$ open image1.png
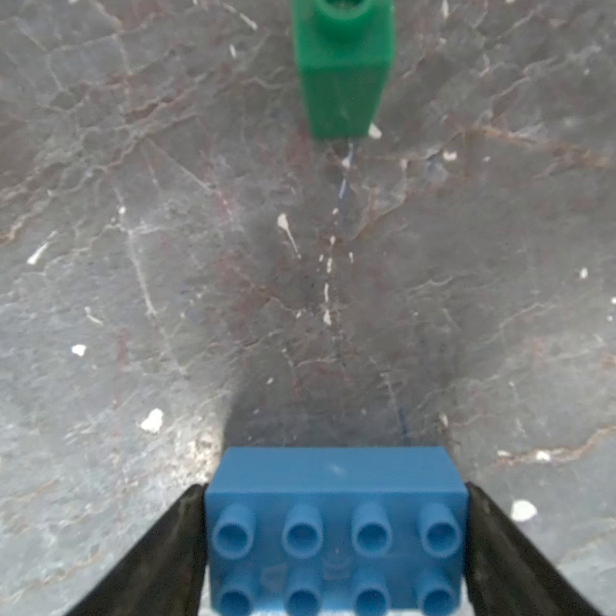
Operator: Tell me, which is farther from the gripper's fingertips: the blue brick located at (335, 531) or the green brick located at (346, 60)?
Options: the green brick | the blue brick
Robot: the green brick
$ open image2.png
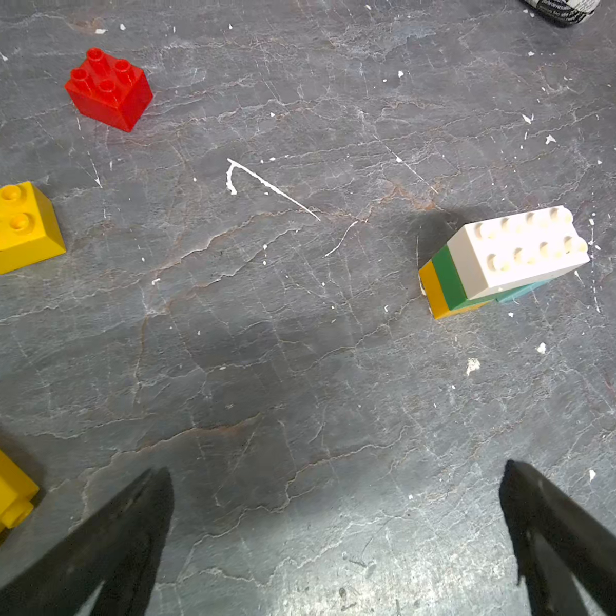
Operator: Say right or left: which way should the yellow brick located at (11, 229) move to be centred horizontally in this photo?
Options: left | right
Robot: right
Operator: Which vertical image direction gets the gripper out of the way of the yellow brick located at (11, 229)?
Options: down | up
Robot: down
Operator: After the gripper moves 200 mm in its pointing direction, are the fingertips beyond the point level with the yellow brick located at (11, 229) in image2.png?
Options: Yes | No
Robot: Yes
